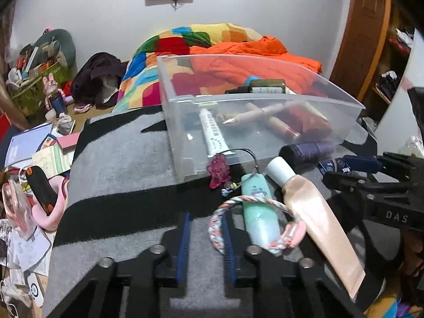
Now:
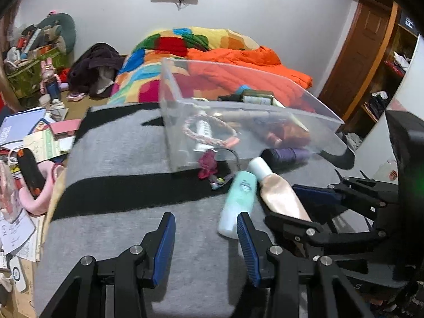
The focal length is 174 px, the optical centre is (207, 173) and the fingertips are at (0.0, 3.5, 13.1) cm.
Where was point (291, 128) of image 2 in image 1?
[309, 118]
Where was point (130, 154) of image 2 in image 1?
[129, 168]
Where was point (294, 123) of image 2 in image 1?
[312, 113]
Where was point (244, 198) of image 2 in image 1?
[264, 210]
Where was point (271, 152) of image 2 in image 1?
[291, 148]
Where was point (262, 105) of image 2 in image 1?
[273, 95]
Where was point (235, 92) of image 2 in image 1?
[243, 85]
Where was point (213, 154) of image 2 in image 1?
[223, 159]
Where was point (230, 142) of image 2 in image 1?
[243, 142]
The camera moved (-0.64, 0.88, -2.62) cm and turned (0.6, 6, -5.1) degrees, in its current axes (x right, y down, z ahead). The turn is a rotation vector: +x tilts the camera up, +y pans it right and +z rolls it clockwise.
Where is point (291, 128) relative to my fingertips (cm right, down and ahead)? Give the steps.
Match in image 1: (309, 118)
Lens distortion: too large to triangulate
Depth ≈ 17.9 cm
Right of the camera ≈ 9.7 cm
Down from the camera ≈ -5.2 cm
Offset = (right, down, depth) - fingertips = (9.7, -5.2, 17.9) - (0.0, 3.5, 13.1) = (9.7, -8.7, 4.8) cm
Between the fingers? no
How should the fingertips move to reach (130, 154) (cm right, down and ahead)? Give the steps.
Match in image 1: (129, 168)
Lens distortion: small
With the camera's turn undone = (129, 168) rotated by (-0.6, -6, 5.1) degrees = (107, 161)
Disparity in x = 107 - 130 = -23 px
Pixels from centre = 107 - 207 = -100 px
Depth = (focal length · move right - pixels from centre · move ahead) / disparity = (174 · (-0.64) - (-100) · (-2.62)) / (-23) = (-111.36 - 262) / (-23) = -373.36 / (-23) = 16.2 cm
Right of the camera ≈ -7.7 cm
Down from the camera ≈ -1.9 cm
Offset = (right, down, depth) - fingertips = (-7.7, -1.9, 16.2) - (0.0, 3.5, 13.1) = (-7.7, -5.4, 3.1) cm
Between the fingers? no
